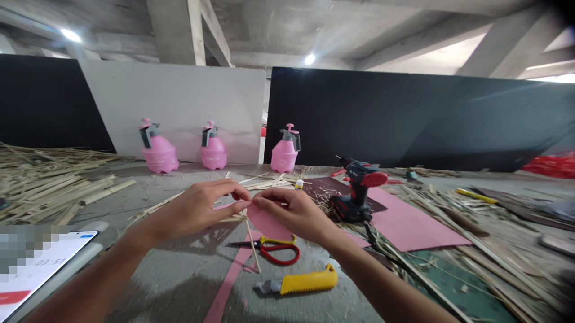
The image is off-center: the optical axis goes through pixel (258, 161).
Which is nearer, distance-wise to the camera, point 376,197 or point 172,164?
point 376,197

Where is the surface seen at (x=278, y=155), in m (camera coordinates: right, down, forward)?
(0.097, -0.039, 0.677)

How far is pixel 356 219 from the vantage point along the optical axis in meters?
0.40

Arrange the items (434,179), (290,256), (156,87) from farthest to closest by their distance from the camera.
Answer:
(434,179) > (156,87) > (290,256)

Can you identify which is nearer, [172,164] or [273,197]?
[273,197]

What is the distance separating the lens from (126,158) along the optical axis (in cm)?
84.6

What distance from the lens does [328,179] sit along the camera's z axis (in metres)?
0.68

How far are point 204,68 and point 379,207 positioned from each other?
1.00 meters

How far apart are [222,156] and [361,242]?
2.099 feet

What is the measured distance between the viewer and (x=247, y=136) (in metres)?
0.75

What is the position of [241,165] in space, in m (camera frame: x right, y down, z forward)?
(-0.102, 0.036, 0.822)

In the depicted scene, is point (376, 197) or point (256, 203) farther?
point (376, 197)

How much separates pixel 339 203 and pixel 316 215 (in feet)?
1.09

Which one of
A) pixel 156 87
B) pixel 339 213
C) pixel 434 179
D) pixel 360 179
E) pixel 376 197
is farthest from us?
pixel 434 179

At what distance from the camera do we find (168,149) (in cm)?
63.6

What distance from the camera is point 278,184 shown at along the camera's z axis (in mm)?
611

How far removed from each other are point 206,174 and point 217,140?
8.87 inches

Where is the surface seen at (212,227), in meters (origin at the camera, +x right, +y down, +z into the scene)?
(-0.126, 0.243, 0.384)

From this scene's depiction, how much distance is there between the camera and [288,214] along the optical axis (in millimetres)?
190

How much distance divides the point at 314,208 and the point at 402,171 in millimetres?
994

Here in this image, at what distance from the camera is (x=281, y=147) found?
671mm

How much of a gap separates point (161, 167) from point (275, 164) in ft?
1.77

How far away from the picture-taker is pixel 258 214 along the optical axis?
0.705ft
